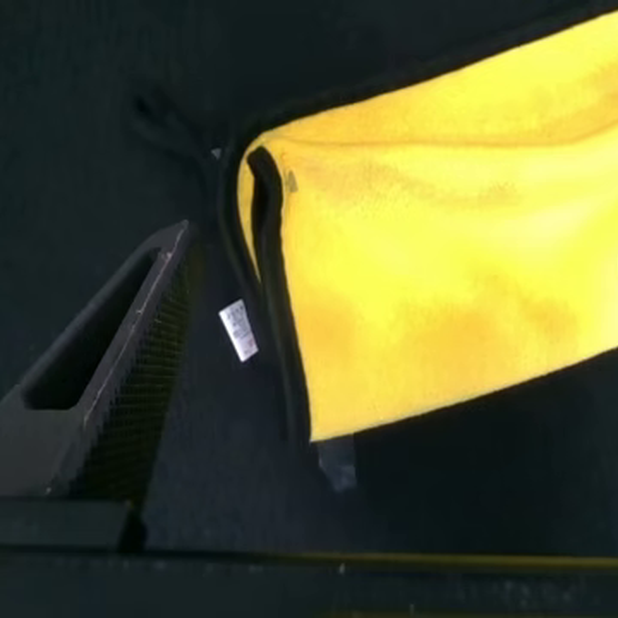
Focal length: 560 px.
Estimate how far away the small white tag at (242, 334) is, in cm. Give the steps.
Real size ≈ 2.5 cm
Endpoints: (229, 305), (252, 356)
Apparent size = √((252 − 229)² + (356 − 305)²) = 56 px
Distance = focal length × real size ÷ apparent size = 560 × 2.5 ÷ 56 = 25.0 cm
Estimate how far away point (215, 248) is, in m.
0.244
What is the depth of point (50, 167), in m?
0.235
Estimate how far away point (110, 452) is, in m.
0.086
